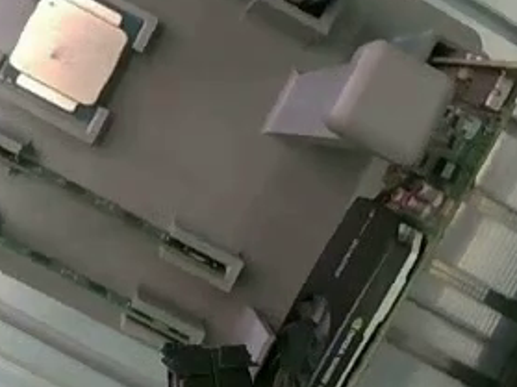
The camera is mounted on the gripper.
true width of the square silver processor @ [71, 47]: 0.043 meters
